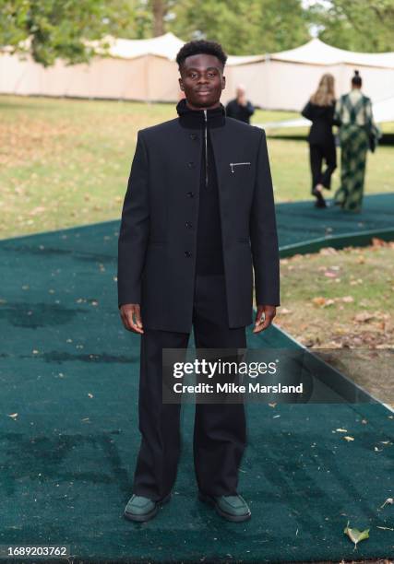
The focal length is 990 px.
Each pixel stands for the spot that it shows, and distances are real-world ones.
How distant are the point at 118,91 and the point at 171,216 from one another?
53489 mm

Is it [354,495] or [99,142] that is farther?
[99,142]

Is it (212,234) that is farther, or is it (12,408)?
(12,408)

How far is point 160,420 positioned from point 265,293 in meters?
0.72

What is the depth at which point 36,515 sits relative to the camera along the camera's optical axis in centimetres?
436

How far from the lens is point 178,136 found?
4.16m

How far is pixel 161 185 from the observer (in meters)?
4.16

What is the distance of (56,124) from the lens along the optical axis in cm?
3259

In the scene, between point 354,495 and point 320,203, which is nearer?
point 354,495

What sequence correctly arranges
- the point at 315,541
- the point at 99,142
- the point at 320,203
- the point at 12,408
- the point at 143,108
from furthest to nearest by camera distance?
the point at 143,108 → the point at 99,142 → the point at 320,203 → the point at 12,408 → the point at 315,541

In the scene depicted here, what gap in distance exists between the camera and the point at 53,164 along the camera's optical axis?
21500mm

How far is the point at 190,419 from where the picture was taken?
19.0 feet

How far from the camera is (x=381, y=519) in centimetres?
441

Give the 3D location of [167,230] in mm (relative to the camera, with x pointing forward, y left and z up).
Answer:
(4176, 125, 216)

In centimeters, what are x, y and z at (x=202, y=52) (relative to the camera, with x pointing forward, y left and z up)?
(402, -2, 93)

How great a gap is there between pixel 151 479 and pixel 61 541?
1.64 feet

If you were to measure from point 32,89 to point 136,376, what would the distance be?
54904 mm

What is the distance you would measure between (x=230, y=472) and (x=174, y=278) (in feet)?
3.04

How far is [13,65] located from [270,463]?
57.7 meters

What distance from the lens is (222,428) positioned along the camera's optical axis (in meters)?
4.38

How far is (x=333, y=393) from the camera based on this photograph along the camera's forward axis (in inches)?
251

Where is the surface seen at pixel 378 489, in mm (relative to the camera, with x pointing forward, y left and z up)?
(4758, -875, -1002)

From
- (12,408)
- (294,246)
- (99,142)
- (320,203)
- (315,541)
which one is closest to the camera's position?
(315,541)
